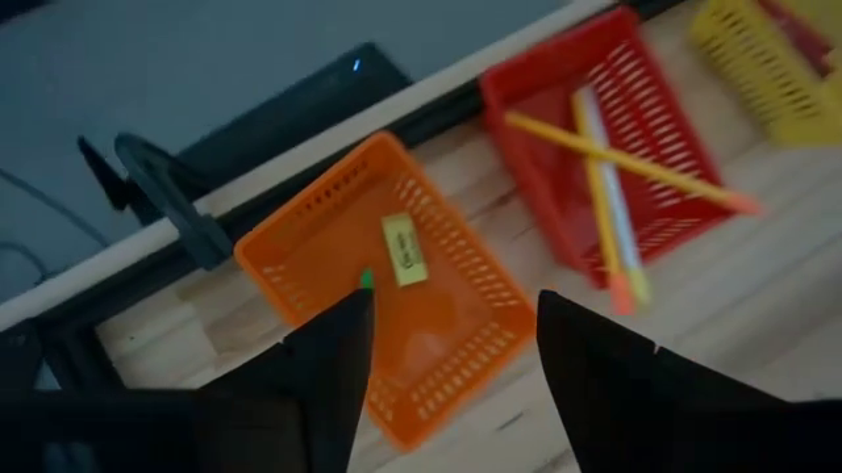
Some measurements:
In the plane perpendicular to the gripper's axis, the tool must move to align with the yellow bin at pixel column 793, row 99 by 25.0 centimeters to the right and 4.8 centimeters up.
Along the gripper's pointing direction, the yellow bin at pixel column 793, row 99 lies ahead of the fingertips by 21.8 centimeters.
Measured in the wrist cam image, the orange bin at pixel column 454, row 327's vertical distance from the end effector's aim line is 10.3 centimeters down.
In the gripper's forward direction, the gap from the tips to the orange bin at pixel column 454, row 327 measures 16.1 centimeters.
